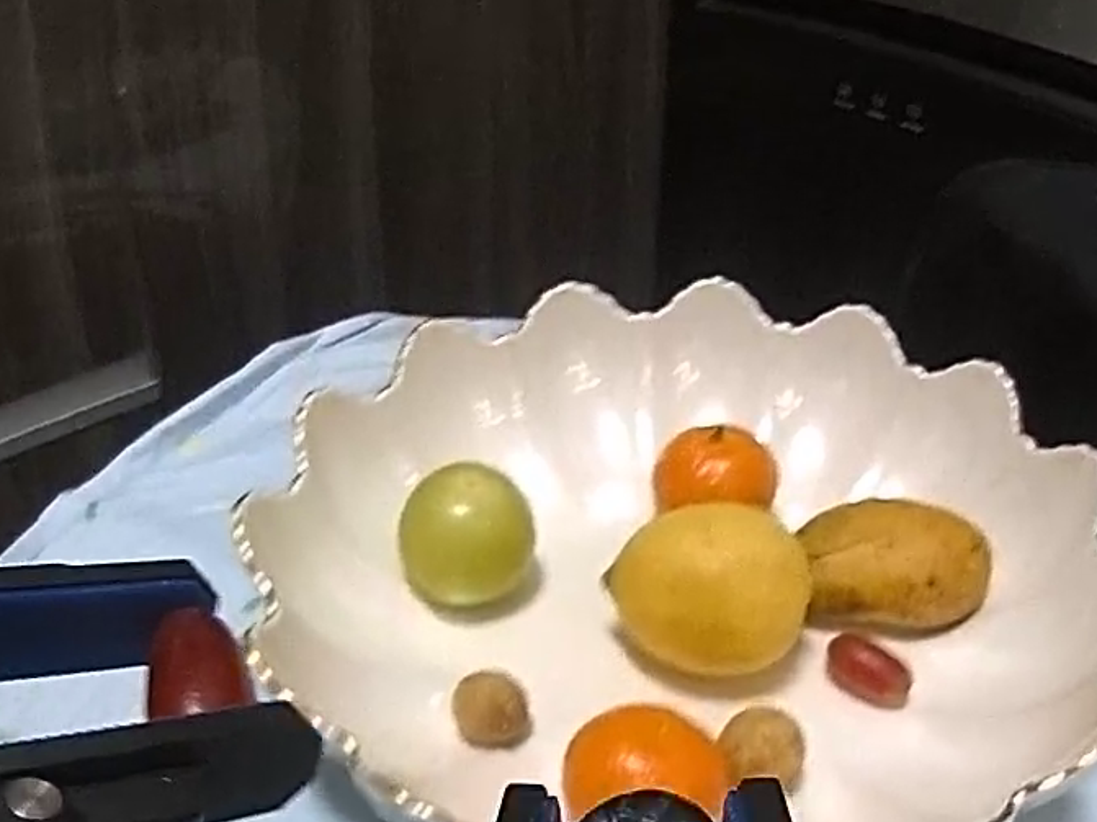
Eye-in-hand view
(1) Copying the photo's arrangement of the lemon at pixel (708, 590) and the green round fruit at pixel (463, 531) onto a shelf, which side would the lemon at pixel (708, 590) occupy, right or left?
[A] right
[B] left
Solution: A
(2) Which way, leftward or rightward in the camera's view, must the green round fruit at pixel (463, 531) be slid to knock into the lemon at pixel (708, 590)?
[A] leftward
[B] rightward
Solution: B
